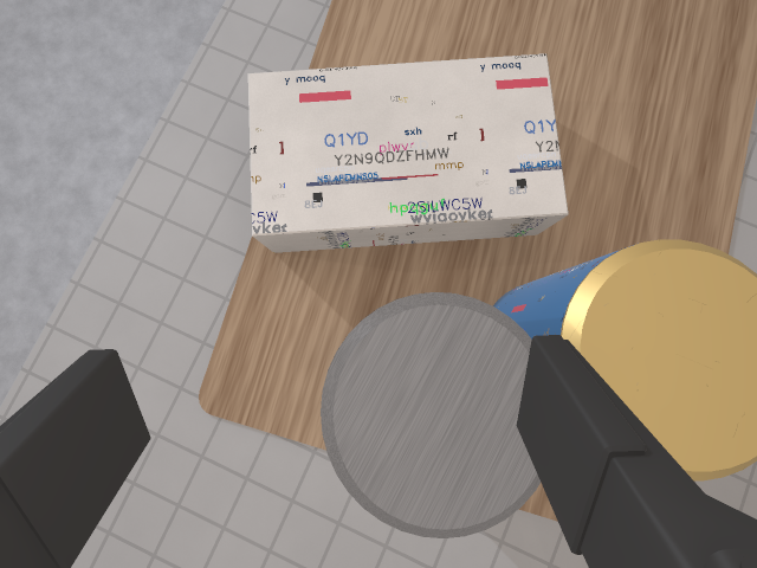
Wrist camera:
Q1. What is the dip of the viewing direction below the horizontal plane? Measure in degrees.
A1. 83

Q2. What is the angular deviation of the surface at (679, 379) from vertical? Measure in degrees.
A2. 90

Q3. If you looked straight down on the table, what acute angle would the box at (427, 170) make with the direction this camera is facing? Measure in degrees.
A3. 89

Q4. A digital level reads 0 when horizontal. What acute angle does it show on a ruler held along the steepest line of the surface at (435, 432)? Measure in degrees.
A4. 0

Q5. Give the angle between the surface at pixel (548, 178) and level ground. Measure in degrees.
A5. 0

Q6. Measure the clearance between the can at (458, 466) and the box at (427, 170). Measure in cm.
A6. 4.2

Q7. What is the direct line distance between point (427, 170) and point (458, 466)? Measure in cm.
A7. 14.1

